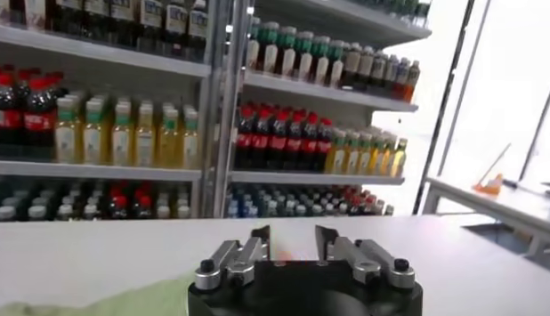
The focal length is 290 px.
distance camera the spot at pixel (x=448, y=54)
approximately 2.11 m
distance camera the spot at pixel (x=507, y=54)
approximately 2.41 m
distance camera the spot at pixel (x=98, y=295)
approximately 0.32 m
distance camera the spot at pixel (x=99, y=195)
approximately 1.03 m
